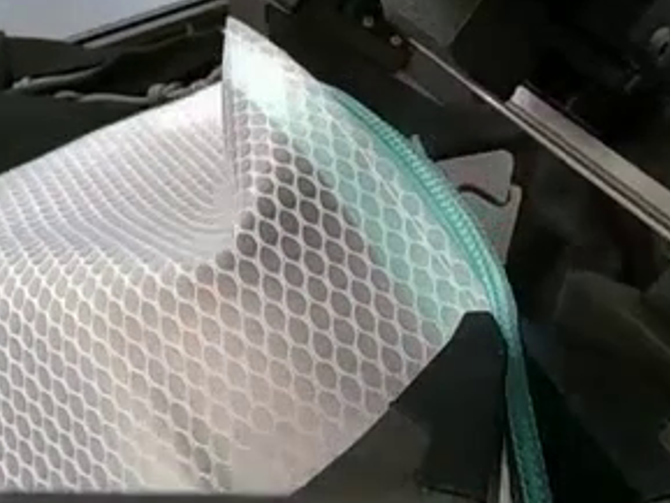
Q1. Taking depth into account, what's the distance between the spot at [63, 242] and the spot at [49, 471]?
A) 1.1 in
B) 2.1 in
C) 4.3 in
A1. B

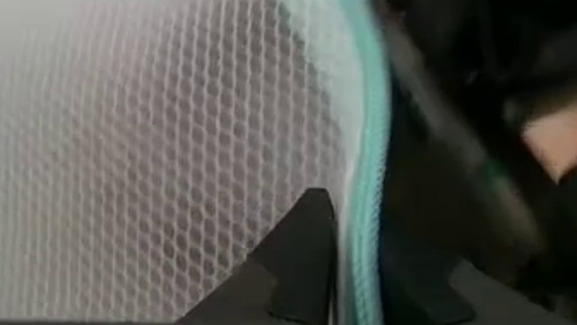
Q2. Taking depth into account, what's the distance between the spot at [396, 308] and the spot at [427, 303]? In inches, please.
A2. 0.2 in.

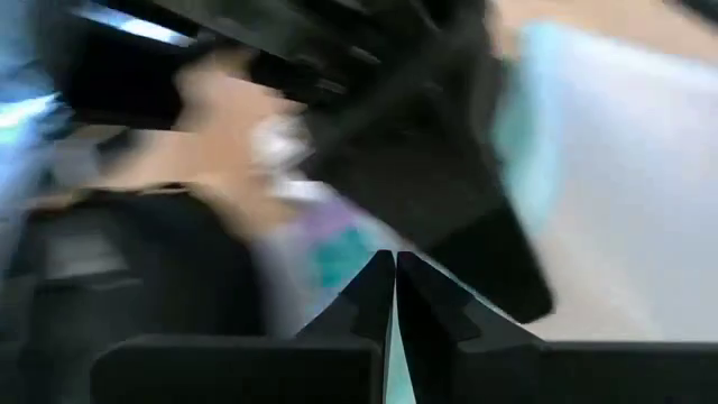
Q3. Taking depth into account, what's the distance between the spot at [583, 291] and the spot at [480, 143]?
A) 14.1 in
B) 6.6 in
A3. B

